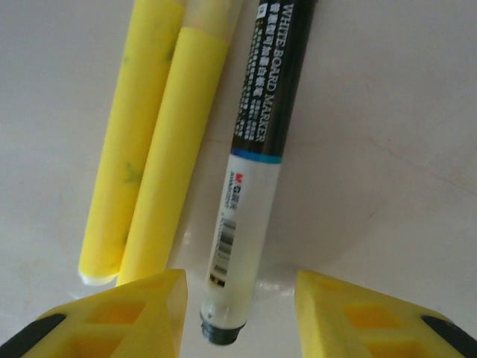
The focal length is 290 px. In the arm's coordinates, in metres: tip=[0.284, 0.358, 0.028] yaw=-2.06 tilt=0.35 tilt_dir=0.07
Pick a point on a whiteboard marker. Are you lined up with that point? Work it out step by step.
Whiteboard marker: at (250, 171)
Where the gripper would land: (241, 283)
Error right in the picture ~ 0.002 m
Error up in the picture ~ 0.037 m
Picture right, in the arm's axes = (cos(yaw), sin(yaw)) = (cos(-2.06), sin(-2.06)) = (-0.470, -0.883)
Picture up, in the arm's axes = (-sin(yaw), cos(yaw)) = (0.883, -0.470)
Move = error right * picture right + error up * picture up = 0.002 * (-0.470, -0.883) + 0.037 * (0.883, -0.470) = (0.032, -0.019) m
Target = tip + move = (0.284, 0.358) + (0.032, -0.019) = (0.316, 0.339) m
Distance to move = sqrt(0.032**2 + (-0.019)**2) = 0.037 m
Lined up (within 0.02 m)? 0.037 >= 0.02, so no
